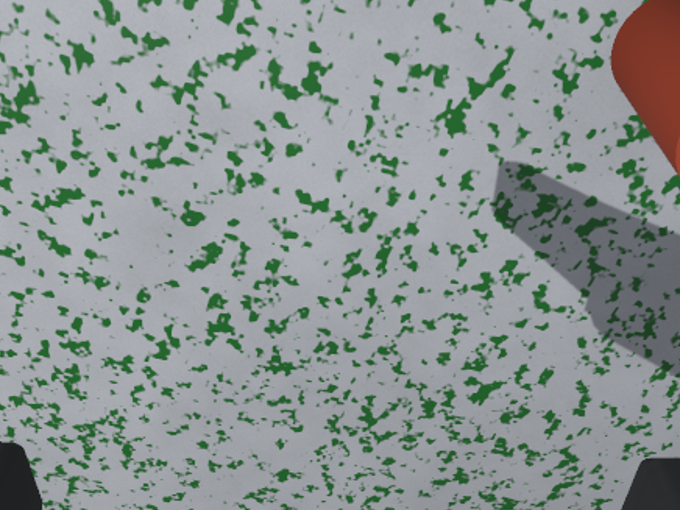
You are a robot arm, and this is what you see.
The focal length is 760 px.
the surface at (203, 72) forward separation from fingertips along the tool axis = 17.0 cm
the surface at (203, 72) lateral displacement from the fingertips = left by 4.4 cm
